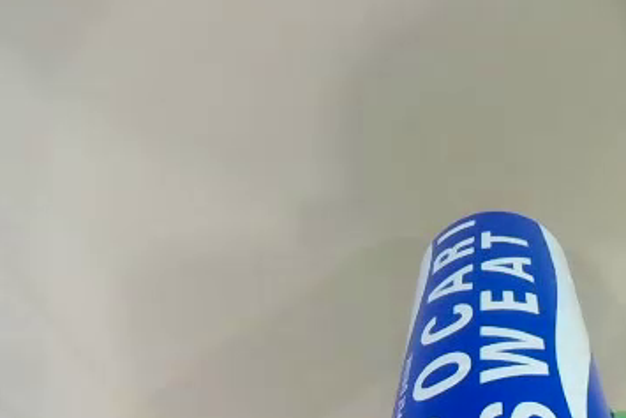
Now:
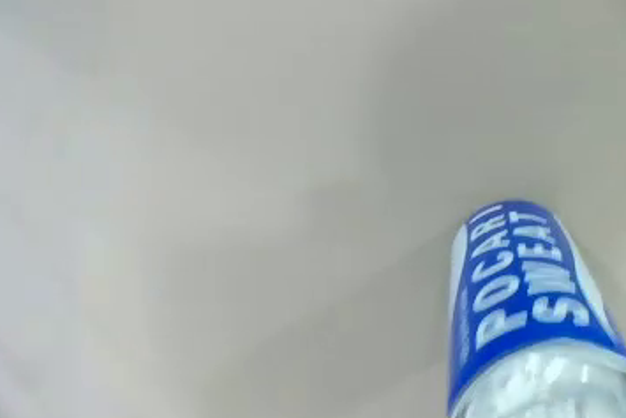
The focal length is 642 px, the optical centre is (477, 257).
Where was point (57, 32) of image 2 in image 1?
[18, 34]
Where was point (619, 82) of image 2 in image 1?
[603, 77]
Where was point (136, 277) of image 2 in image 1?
[102, 288]
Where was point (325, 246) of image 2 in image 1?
[295, 253]
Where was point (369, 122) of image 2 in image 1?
[339, 123]
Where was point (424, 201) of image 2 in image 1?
[398, 206]
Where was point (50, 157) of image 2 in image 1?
[12, 164]
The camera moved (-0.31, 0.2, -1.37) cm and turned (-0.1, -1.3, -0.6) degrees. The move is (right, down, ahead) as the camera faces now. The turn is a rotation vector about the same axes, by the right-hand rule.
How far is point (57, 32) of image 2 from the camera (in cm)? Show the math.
Same point in image 1: (18, 34)
Lens distortion: too large to triangulate
Depth by eye ≈ 23.0 cm
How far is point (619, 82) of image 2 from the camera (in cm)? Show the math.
Same point in image 1: (603, 77)
Lens distortion: too large to triangulate
Depth by eye ≈ 24.9 cm
